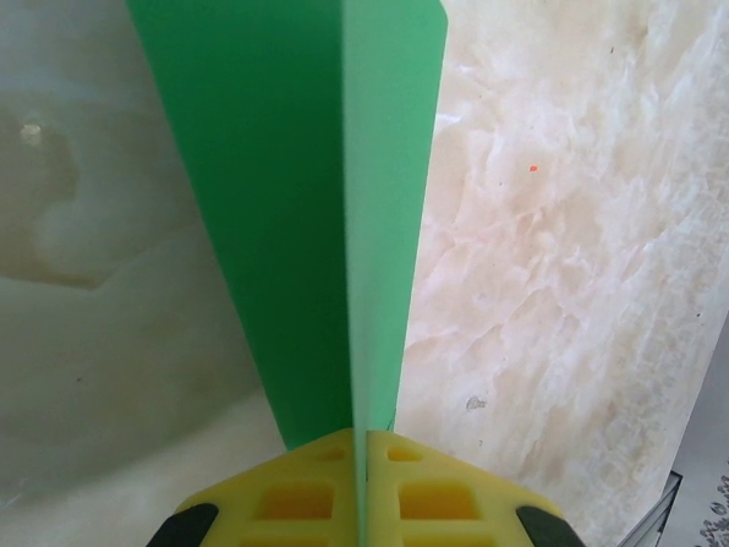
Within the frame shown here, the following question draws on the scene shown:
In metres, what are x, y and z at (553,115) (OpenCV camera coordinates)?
(0.062, -0.052, 0.158)

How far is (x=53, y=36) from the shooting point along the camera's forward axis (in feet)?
0.218

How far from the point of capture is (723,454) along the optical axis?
1.730 feet

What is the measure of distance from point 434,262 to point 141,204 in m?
0.081

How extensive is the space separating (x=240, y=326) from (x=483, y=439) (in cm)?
12.9

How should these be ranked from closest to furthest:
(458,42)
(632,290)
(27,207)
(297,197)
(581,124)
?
1. (27,207)
2. (297,197)
3. (458,42)
4. (581,124)
5. (632,290)

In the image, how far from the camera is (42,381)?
3.07 inches

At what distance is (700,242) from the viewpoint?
0.325 metres

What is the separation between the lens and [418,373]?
14.8cm

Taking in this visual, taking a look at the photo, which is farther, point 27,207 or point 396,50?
point 396,50

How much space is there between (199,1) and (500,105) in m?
0.089

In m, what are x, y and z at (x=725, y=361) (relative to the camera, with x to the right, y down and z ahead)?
(0.392, 0.096, 0.515)

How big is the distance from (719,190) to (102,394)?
1.242 ft

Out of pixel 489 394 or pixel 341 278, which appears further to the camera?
pixel 489 394

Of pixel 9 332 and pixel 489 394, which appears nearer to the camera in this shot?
pixel 9 332

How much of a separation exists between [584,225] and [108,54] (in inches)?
7.05

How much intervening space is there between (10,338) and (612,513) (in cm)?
44.3

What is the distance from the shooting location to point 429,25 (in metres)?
0.111

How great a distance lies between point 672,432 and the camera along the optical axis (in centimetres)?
45.6

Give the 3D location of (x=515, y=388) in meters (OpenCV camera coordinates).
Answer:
(0.062, 0.047, 0.197)

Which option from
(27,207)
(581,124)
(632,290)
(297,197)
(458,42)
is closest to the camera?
(27,207)

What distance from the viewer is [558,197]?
175mm

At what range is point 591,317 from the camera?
0.230 metres
